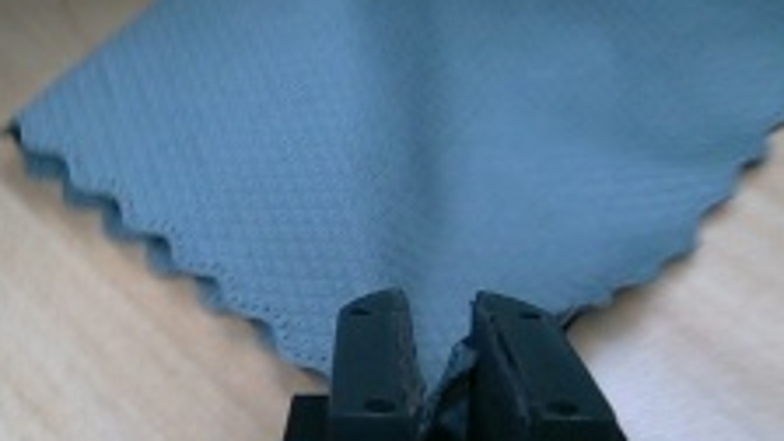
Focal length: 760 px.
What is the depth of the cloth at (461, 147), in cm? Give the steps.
Physical span ≈ 14.5 cm
Edges: (22, 147), (764, 147)
Span in the image = 764 - 22 = 742 px
Depth = focal length × physical span / span in the image = 760 × 14.5 / 742 = 14.9 cm
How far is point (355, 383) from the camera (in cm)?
7.9
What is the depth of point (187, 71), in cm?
15.9
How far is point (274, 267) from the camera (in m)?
0.122
